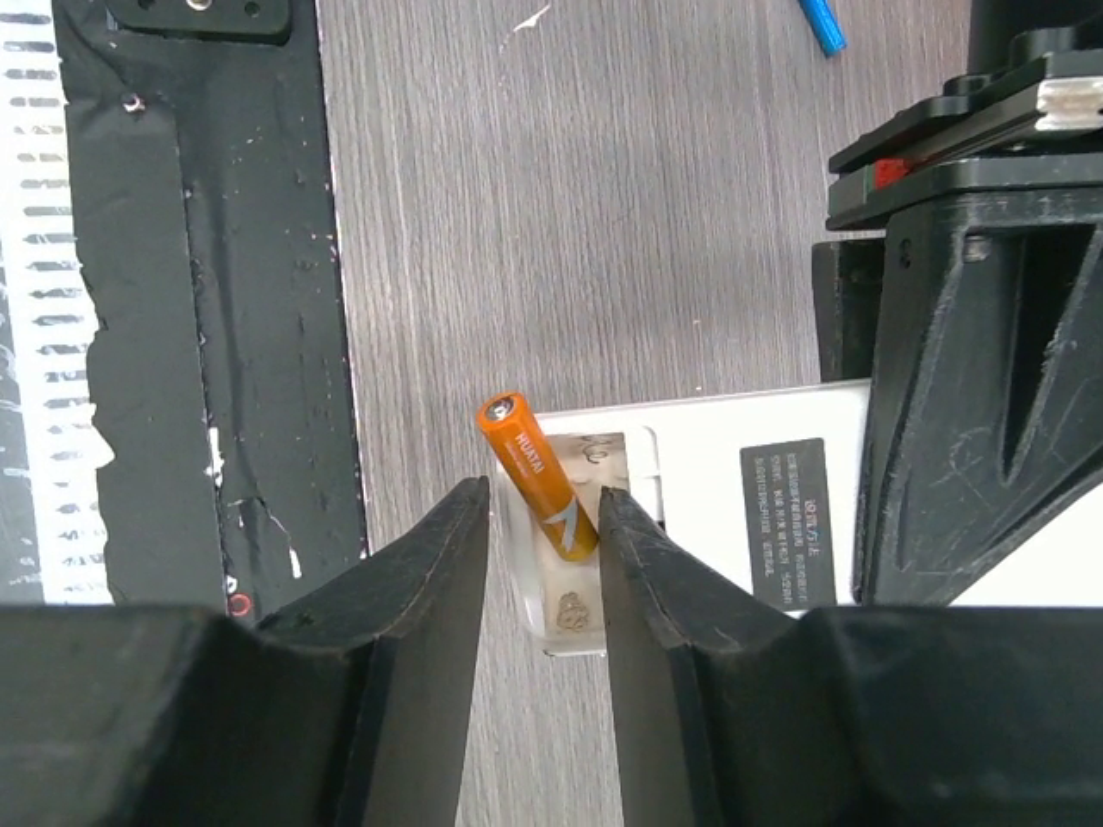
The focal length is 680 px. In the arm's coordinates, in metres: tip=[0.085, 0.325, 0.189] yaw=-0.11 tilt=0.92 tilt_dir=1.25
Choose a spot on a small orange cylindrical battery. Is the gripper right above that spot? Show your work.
Small orange cylindrical battery: at (507, 422)
Going straight down, the gripper lands at: (541, 494)
Offset right in the image ≈ -0.012 m
Offset up in the image ≈ 0.016 m
Image right, in the arm's axes = (cos(yaw), sin(yaw)) = (cos(-0.11), sin(-0.11)) = (0.994, -0.110)
Image up, in the arm's axes = (-sin(yaw), cos(yaw)) = (0.110, 0.994)
Move = offset right * image right + offset up * image up = -0.012 * (0.994, -0.110) + 0.016 * (0.110, 0.994) = (-0.010, 0.017) m
Target = tip + move = (0.085, 0.325) + (-0.010, 0.017) = (0.075, 0.342) m
Length of the move = sqrt((-0.010)^2 + 0.017^2) = 0.01972 m
Lined up (within 0.02 m)? 0.01972 < 0.02, so yes
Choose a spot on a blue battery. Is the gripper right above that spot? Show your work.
Blue battery: at (833, 35)
Going straight down, the gripper lands at: (541, 494)
Offset right in the image ≈ 0.201 m
Offset up in the image ≈ 0.227 m
Image right, in the arm's axes = (cos(yaw), sin(yaw)) = (cos(-0.11), sin(-0.11)) = (0.994, -0.110)
Image up, in the arm's axes = (-sin(yaw), cos(yaw)) = (0.110, 0.994)
Move = offset right * image right + offset up * image up = 0.201 * (0.994, -0.110) + 0.227 * (0.110, 0.994) = (0.225, 0.204) m
Target = tip + move = (0.085, 0.325) + (0.225, 0.204) = (0.310, 0.529) m
Length of the move = sqrt(0.225^2 + 0.204^2) = 0.304 m
Lined up (within 0.02 m)? 0.304 >= 0.02, so no
